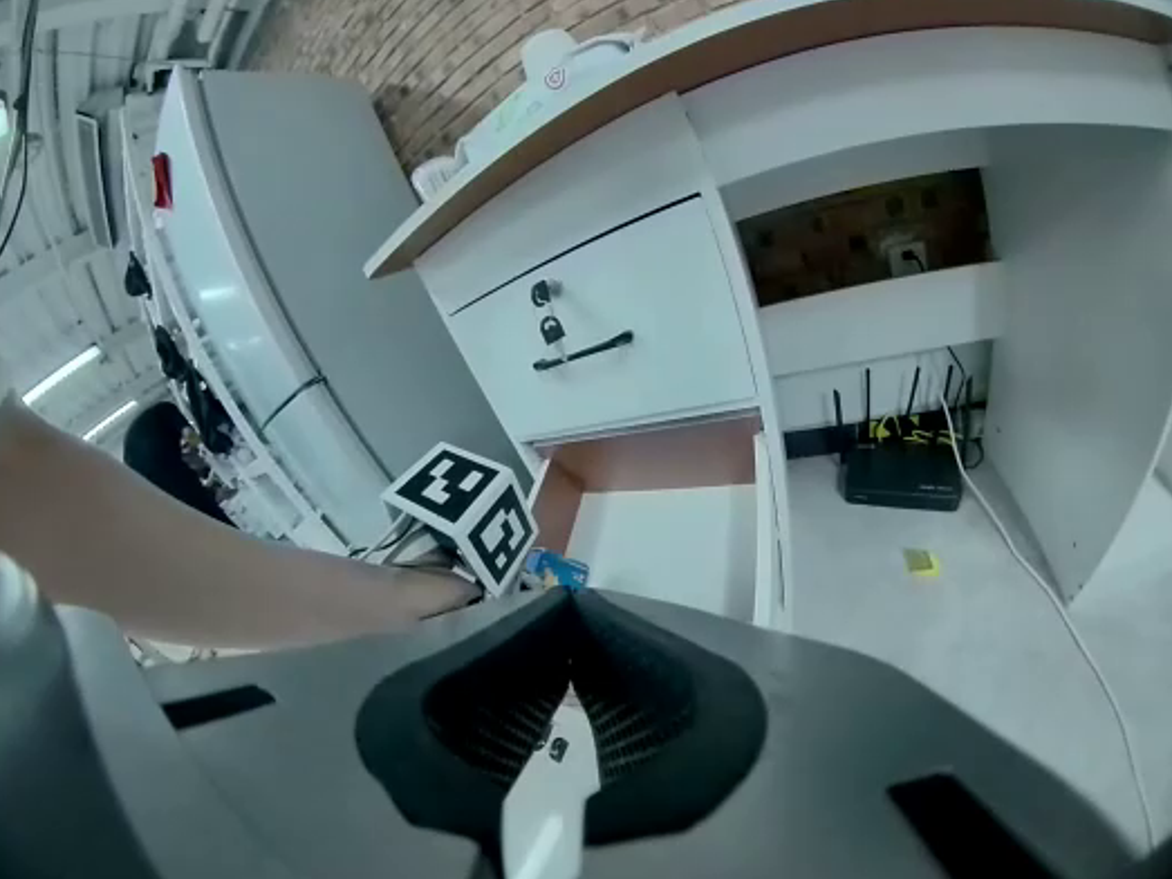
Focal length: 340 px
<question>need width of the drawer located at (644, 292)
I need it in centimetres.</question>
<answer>I'd say 18.0 cm.</answer>
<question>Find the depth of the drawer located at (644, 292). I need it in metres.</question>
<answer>About 0.284 m from the camera.</answer>
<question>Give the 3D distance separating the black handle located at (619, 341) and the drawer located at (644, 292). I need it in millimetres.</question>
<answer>Around 50 mm.</answer>
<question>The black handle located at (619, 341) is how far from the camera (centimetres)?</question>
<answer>30.5 cm or so.</answer>
